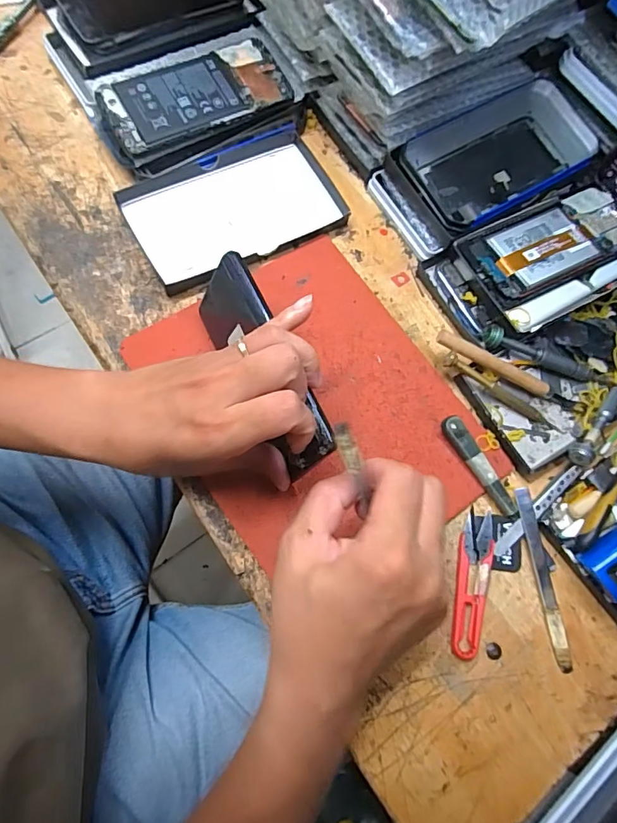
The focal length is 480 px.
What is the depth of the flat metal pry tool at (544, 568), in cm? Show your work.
Opposite edges: (520, 487), (567, 673)
Real span across the line of sight ≈ 14.2 cm
Apparent span = √((567 − 520)² + (673 − 487)²) = 192 px
Distance from the camera = focal length × real span / apparent span = 480 × 14.2 / 192 = 35.5 cm
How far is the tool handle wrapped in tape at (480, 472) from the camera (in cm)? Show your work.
Opposite edges: (446, 418), (511, 516)
Real span across the line of sight ≈ 9.0 cm
Apparent span = √((511 − 446)² + (516 − 418)²) = 118 px
Distance from the camera = focal length × real span / apparent span = 480 × 9.0 / 118 = 36.6 cm
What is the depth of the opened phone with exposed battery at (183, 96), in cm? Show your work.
Opposite edges: (102, 133), (275, 58)
Real span across the line of sight ≈ 16.9 cm
Apparent span = √((275 − 102)² + (133 − 58)²) = 189 px
Distance from the camera = focal length × real span / apparent span = 480 × 16.9 / 189 = 42.9 cm
